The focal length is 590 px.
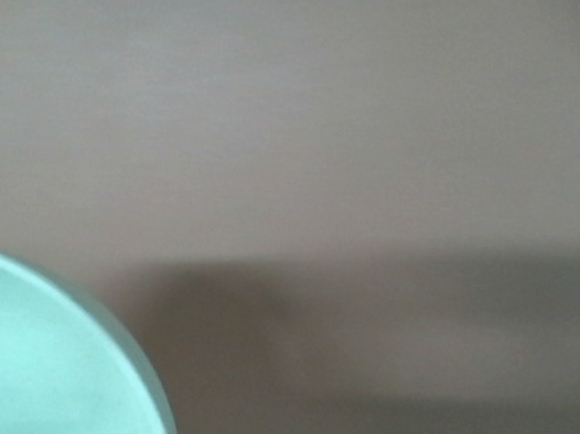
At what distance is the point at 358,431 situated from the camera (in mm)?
265

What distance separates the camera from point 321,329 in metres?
0.262

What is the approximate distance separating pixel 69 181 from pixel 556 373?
230 mm

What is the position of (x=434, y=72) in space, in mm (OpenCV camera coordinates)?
(57, -57, 249)

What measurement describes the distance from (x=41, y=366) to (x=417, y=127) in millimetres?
171

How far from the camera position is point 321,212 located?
0.847ft

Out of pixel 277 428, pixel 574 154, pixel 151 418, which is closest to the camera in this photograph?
pixel 151 418

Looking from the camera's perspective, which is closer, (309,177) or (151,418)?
(151,418)

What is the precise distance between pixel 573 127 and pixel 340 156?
0.293 ft

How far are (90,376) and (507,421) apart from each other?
180mm

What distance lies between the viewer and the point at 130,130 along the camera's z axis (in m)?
0.263

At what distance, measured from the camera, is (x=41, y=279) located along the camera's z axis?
0.139 m

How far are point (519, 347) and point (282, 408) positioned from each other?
0.105m

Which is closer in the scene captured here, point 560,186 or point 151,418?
point 151,418

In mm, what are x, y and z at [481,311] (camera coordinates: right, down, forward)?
(80, 40, 255)

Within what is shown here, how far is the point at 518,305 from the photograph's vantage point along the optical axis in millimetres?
253

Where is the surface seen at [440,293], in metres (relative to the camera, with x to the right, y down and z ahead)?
(0.063, 0.033, 0.256)

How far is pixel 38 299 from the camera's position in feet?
0.548

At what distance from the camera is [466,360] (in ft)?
0.843

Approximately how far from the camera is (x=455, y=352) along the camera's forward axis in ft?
0.844

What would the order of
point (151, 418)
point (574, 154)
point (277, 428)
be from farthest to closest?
1. point (277, 428)
2. point (574, 154)
3. point (151, 418)

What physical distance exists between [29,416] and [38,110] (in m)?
0.151
